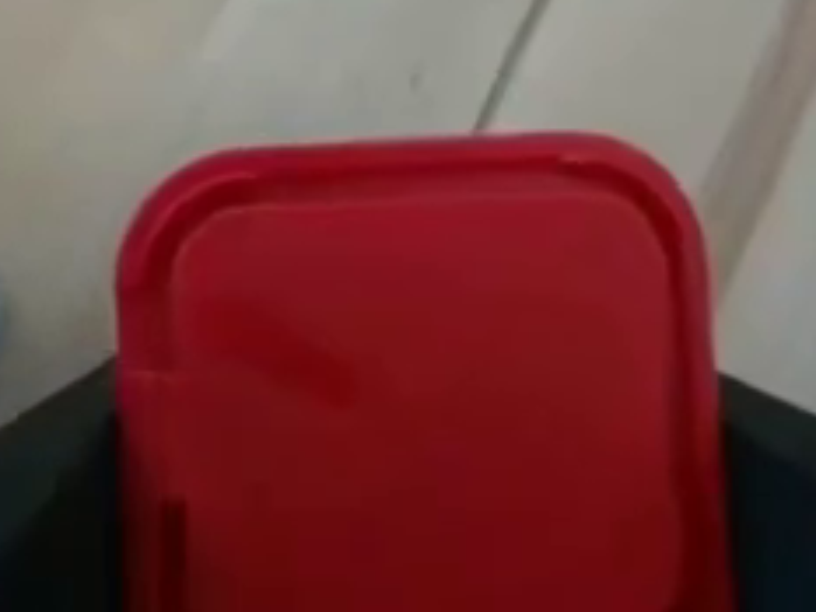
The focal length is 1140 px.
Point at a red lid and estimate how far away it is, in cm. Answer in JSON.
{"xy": [432, 589], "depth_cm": 8.6}
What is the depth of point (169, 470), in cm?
8.6
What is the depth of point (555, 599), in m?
0.09
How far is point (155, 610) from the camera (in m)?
0.09
